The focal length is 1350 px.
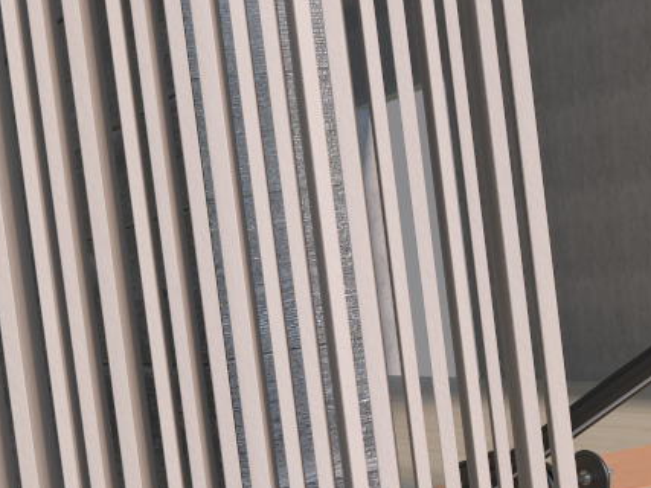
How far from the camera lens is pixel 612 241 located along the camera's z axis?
309 inches

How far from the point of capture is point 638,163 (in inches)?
299

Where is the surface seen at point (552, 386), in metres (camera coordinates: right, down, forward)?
(0.20, 0.13, 1.22)

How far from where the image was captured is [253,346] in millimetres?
1102

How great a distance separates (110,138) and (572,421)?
251cm

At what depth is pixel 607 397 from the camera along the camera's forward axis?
3.38 meters

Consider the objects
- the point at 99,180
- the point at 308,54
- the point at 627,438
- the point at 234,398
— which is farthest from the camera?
the point at 627,438

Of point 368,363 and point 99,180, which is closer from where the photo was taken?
point 99,180

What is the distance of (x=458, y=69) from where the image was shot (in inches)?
47.4

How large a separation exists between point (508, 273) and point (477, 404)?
0.12 m

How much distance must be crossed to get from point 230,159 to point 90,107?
13 centimetres

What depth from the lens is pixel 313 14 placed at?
172 centimetres

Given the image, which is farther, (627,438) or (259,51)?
(627,438)

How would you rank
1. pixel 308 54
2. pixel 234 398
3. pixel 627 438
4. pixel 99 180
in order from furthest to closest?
pixel 627 438 → pixel 234 398 → pixel 308 54 → pixel 99 180

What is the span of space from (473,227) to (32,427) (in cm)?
43

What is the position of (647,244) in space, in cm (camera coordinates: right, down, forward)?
(175, 1, 759)

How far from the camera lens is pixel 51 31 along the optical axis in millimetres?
1067

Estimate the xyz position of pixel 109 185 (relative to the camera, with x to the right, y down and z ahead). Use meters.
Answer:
(-0.17, -0.05, 1.08)

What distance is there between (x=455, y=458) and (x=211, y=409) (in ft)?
1.94

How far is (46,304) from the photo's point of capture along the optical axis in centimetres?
102

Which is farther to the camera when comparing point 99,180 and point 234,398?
point 234,398

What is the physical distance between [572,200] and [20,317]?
24.0 feet

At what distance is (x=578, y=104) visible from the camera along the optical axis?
8.02 m
